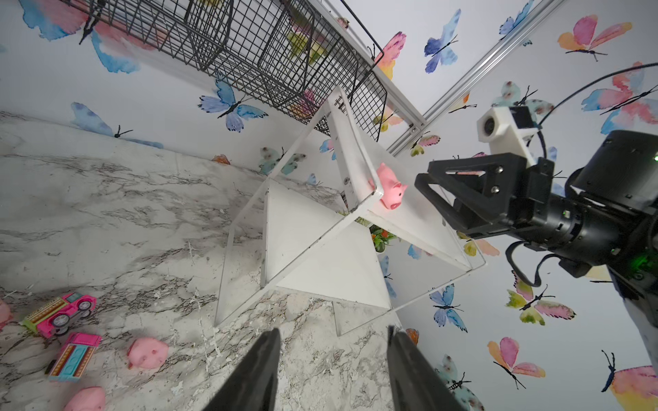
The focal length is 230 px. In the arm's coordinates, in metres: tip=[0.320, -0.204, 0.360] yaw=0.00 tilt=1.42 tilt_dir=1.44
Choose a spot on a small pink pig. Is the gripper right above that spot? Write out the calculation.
Small pink pig: pixel (394, 189)
Spot straight below the gripper: below the picture
Error right in the picture: about 0.066 m
Error up in the picture: about 0.149 m
Picture right, in the arm's axes = (cos(yaw), sin(yaw)) = (cos(0.00), sin(0.00)) = (1.000, 0.000)
Picture up, in the arm's axes = (-sin(yaw), cos(yaw)) = (0.000, 1.000)
Move = error right * picture right + error up * picture up = 0.066 * (1.000, 0.000) + 0.149 * (0.000, 1.000) = (0.066, 0.149) m
Goal = tip + move = (0.320, -0.204) + (0.066, 0.149) = (0.386, -0.055) m
Distance to move = sqrt(0.066^2 + 0.149^2) = 0.163 m
Lined up (within 0.02 m)? 0.163 >= 0.02, so no
